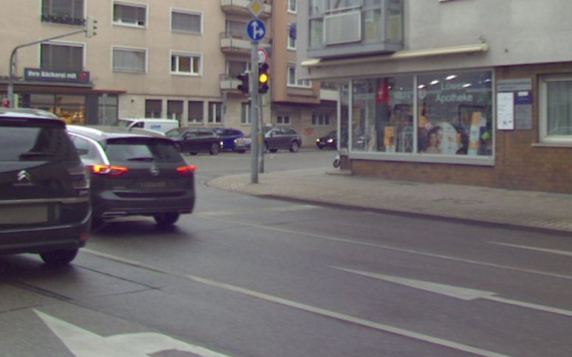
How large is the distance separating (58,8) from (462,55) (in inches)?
1250

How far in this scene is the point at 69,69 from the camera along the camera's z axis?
142ft

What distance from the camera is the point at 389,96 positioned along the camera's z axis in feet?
62.9

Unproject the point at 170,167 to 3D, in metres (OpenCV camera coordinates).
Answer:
(-1.50, -0.15, 9.54)

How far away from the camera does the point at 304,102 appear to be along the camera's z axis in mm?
55404

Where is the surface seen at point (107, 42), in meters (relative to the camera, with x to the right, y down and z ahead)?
(-11.01, -8.13, 44.60)

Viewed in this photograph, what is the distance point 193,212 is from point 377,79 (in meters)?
11.3

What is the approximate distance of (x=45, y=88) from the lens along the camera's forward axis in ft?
138

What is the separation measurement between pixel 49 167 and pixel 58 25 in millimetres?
38230

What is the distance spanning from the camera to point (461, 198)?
1556 cm

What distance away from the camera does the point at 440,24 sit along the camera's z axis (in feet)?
57.1

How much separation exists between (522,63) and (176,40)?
34.8m

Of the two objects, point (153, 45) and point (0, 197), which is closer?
point (0, 197)

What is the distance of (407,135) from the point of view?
19.1 m

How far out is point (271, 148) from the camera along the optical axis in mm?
40767

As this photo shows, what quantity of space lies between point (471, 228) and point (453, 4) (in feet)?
22.5

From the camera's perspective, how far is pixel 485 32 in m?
16.5

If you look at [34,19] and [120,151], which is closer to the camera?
[120,151]

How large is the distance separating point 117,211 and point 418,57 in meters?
10.7

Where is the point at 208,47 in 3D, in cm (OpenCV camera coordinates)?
(-532, -870, 4975)

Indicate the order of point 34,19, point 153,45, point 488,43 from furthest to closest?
1. point 153,45
2. point 34,19
3. point 488,43

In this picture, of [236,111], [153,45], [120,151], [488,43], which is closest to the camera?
[120,151]

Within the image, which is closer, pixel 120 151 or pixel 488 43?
pixel 120 151
